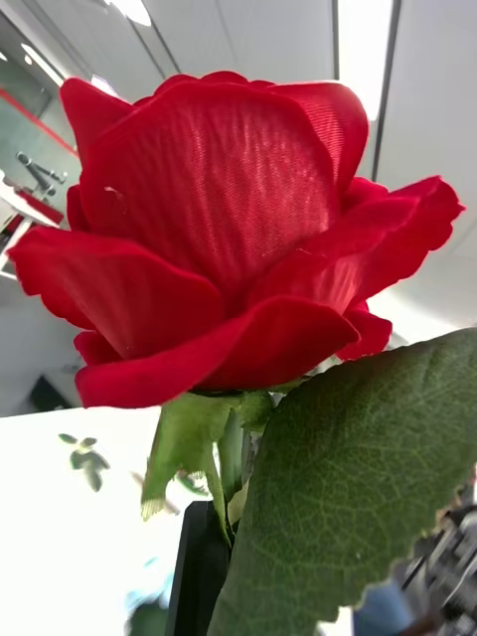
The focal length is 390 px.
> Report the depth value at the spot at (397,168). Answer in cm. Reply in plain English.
In camera coordinates, the spot at (397,168) has a depth of 314.0 cm.
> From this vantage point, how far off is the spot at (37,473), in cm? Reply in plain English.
The spot at (37,473) lies at roughly 62.9 cm from the camera.
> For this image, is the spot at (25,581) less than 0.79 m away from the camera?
yes
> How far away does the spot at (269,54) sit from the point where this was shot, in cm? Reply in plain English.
The depth of the spot at (269,54) is 280.5 cm.
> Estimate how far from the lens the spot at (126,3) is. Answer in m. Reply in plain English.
Seen from the camera, the spot at (126,3) lies at a depth of 3.230 m.
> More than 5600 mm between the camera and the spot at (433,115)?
no
